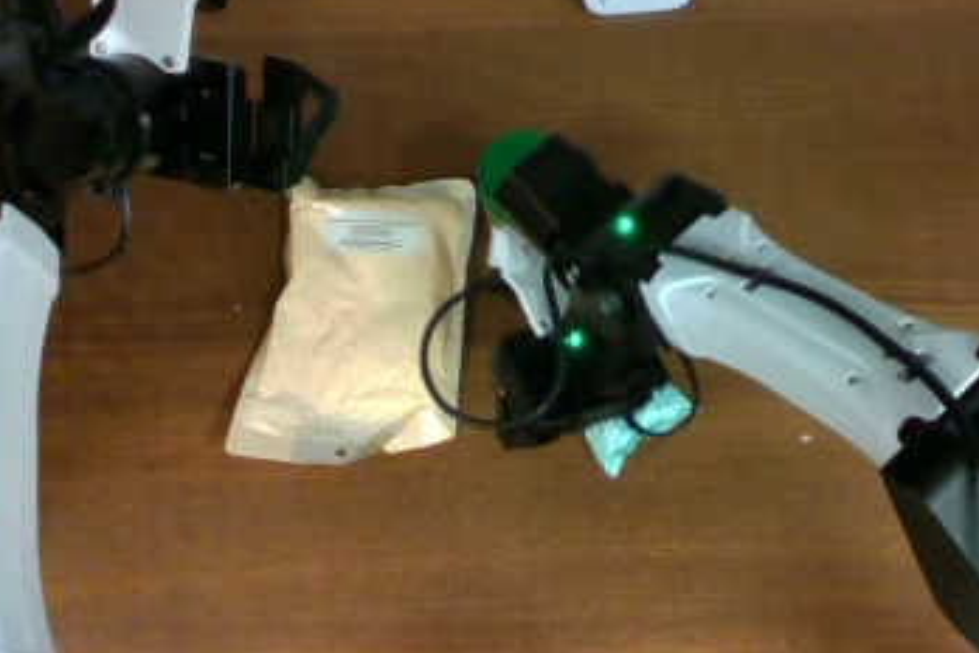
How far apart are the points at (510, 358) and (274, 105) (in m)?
0.215
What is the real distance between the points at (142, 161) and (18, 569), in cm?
23.9
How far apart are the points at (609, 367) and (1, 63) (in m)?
0.361
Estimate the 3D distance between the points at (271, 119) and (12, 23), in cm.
14.6
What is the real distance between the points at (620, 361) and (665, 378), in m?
0.077
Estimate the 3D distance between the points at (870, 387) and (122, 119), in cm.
35.8
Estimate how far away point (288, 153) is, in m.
0.649
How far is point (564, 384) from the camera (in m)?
0.775
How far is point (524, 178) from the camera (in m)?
0.706
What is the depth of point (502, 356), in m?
0.777
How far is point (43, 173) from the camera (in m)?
0.493
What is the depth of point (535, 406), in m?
0.760
